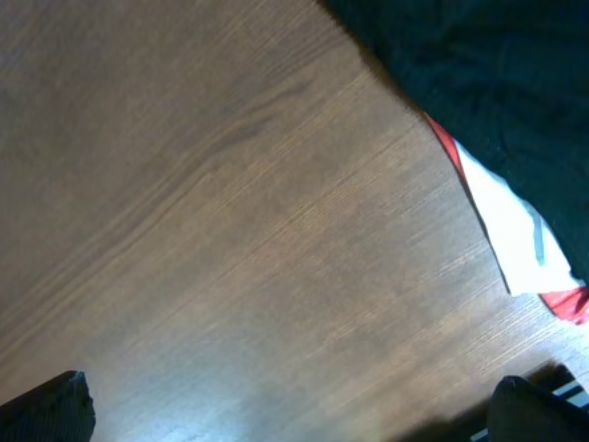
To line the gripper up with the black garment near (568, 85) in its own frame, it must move 4.5 cm up.
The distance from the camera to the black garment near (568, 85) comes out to 28.9 cm.
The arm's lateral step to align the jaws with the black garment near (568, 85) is 18.6 cm right.
